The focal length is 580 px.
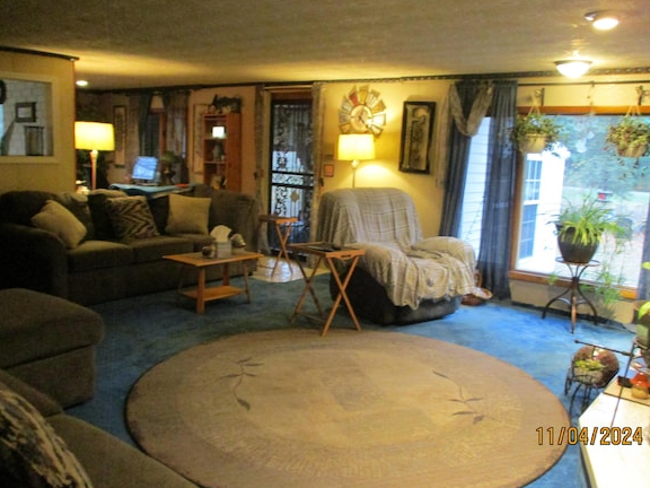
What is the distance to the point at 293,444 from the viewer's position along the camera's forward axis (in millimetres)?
2745

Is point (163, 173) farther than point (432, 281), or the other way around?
point (163, 173)

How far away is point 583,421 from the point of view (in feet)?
7.55

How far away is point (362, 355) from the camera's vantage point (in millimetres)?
3988

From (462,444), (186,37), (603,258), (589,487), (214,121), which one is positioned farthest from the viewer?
(214,121)

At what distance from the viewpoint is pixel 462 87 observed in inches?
225

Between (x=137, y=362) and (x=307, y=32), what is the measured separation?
2.46 meters

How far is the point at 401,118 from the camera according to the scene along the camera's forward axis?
20.6ft

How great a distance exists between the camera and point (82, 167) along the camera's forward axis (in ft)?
29.5

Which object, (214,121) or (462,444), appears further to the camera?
(214,121)

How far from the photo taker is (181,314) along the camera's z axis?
15.8ft

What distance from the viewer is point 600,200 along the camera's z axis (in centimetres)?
520

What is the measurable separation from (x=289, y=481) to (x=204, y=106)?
6.74 meters

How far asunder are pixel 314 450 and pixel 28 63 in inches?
188

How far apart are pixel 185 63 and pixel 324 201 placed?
216 centimetres

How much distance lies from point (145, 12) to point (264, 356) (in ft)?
7.54

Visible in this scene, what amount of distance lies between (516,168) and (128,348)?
3840mm

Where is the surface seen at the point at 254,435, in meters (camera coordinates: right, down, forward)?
(-0.34, 0.93, 2.82)

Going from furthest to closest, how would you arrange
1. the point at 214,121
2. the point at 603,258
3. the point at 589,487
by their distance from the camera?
the point at 214,121
the point at 603,258
the point at 589,487

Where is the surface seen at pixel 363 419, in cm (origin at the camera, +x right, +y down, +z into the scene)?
(20, 92, 304)

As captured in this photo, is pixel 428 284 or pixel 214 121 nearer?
pixel 428 284

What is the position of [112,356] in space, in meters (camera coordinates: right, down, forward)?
(-1.40, 0.74, 3.82)

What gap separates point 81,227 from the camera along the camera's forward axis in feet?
16.7
